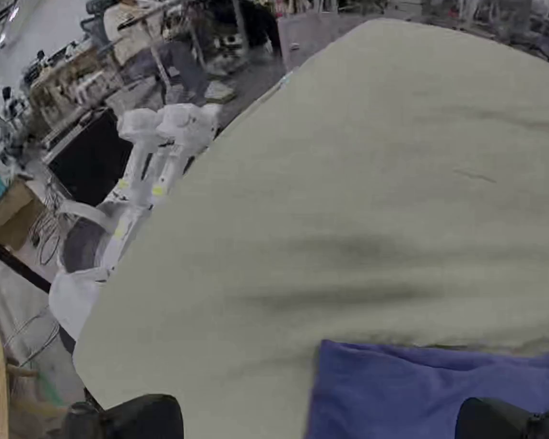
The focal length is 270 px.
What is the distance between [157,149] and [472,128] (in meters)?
0.608

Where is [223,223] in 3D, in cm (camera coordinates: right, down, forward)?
(-6.0, 0.4, 32.2)

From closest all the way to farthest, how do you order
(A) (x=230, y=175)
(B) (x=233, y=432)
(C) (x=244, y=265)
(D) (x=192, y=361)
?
(B) (x=233, y=432), (D) (x=192, y=361), (C) (x=244, y=265), (A) (x=230, y=175)

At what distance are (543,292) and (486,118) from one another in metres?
0.335

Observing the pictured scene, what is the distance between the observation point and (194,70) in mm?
1696

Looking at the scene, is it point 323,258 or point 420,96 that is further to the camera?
point 420,96

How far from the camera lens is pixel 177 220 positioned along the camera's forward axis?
1.146ft

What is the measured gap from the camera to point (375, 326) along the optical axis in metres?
0.209

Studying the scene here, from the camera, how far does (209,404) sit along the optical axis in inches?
7.95

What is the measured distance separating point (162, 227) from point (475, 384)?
387mm

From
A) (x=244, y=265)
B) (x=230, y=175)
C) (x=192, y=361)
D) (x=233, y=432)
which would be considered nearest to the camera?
(x=233, y=432)

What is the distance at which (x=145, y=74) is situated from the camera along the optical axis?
64.79 inches

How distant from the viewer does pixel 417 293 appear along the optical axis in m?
0.216

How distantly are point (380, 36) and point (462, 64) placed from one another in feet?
1.033

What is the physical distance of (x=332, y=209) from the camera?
0.970 ft

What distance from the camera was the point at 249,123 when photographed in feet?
1.495

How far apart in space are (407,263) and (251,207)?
187 mm

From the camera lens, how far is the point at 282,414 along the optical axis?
0.183 meters

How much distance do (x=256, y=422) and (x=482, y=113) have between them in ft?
1.853

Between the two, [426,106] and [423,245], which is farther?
[426,106]

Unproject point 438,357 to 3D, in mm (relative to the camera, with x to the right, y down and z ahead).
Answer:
(132, 110, 174)

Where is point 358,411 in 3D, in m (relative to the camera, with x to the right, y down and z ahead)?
(0.061, 0.149, 0.168)
